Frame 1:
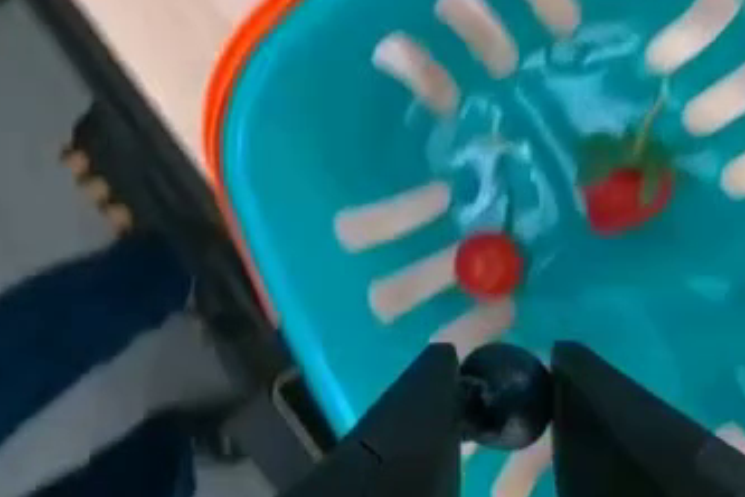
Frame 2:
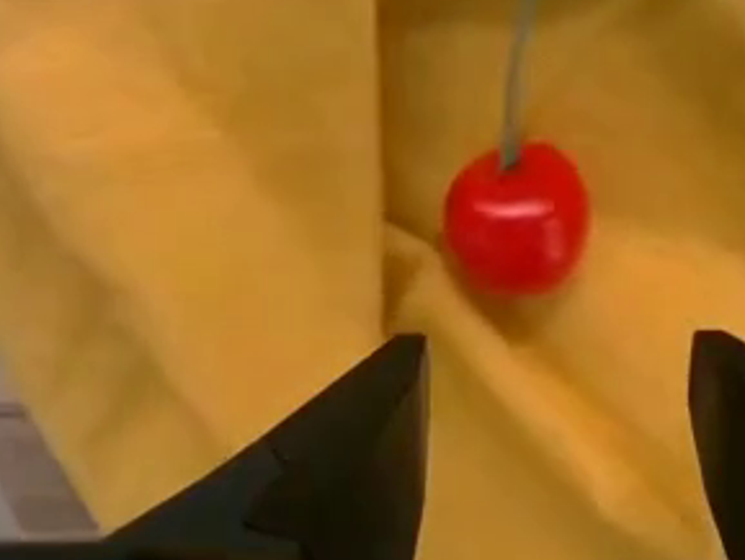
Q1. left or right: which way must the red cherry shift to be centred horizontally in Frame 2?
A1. left

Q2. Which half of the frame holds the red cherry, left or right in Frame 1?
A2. right

